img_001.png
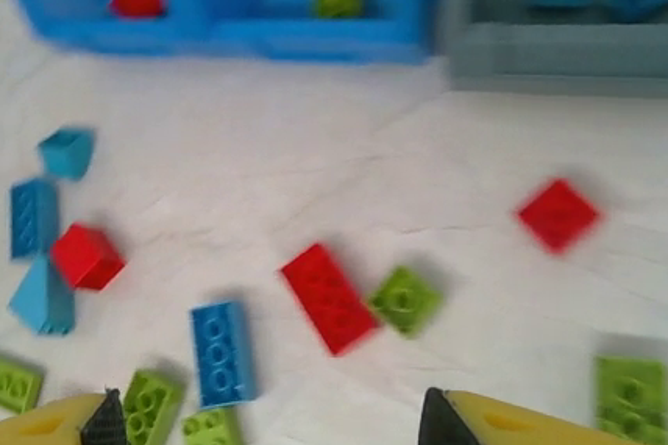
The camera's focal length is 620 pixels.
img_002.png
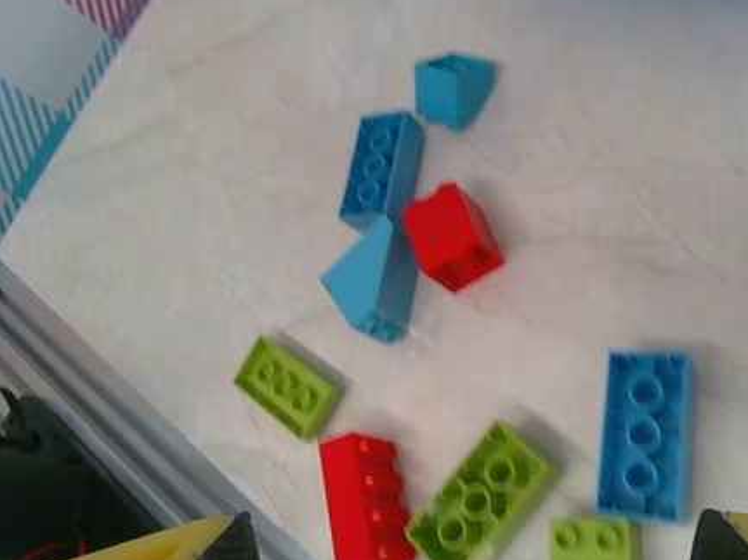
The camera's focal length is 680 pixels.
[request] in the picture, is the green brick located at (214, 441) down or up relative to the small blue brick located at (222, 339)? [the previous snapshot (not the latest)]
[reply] down
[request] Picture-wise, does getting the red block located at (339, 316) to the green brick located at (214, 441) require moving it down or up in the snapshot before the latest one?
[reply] down
